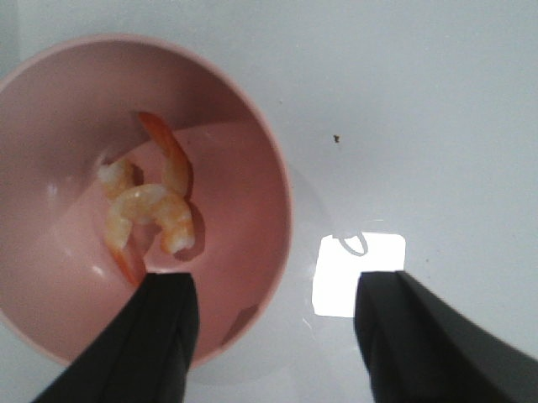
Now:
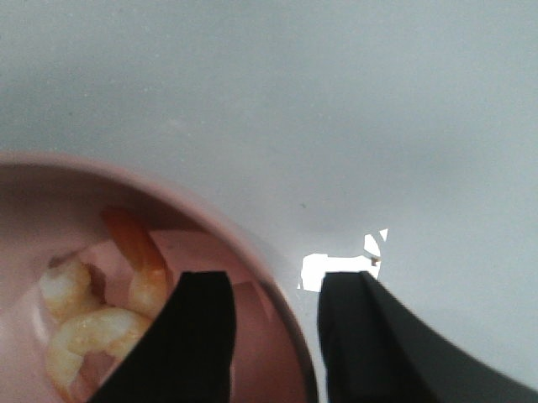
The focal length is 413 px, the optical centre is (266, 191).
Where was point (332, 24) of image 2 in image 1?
out of view
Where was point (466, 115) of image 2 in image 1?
[389, 32]
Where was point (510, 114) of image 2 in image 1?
[421, 27]
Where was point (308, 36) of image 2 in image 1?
out of view
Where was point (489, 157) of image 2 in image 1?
[411, 60]
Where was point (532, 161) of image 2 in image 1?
[443, 60]
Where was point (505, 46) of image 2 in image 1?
out of view
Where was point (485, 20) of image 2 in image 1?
out of view
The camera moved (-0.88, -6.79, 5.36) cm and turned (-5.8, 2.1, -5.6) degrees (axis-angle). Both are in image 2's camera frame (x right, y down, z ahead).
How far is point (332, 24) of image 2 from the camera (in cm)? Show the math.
Same point in image 1: out of view, so can't triangulate
Depth by eye ~ 14.5 cm
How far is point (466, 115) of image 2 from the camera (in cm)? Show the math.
Same point in image 1: (389, 32)
Lens distortion: small
Corrected for the turn = (389, 32) rotated by (5.8, -2.1, 5.6) degrees = (395, -3)
Shift in y = -3 - 115 = -118 px
Pixels from centre = -3 - 191 = -194 px
Depth = (focal length * move down - pixels from centre * move ahead) / shift = (413 * (-6.79) - (-194) * 5.36) / (-118) = (-2804.27 - (-1039.84)) / (-118) = -1764.43 / (-118) = 15.0 cm
